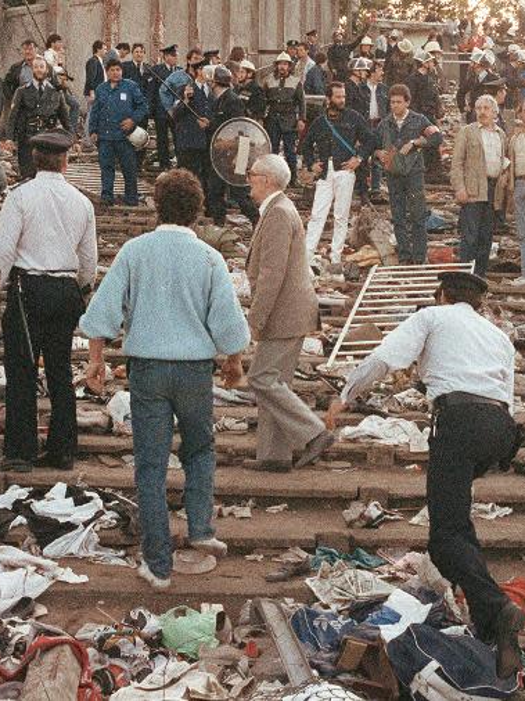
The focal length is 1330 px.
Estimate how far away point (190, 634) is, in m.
6.520
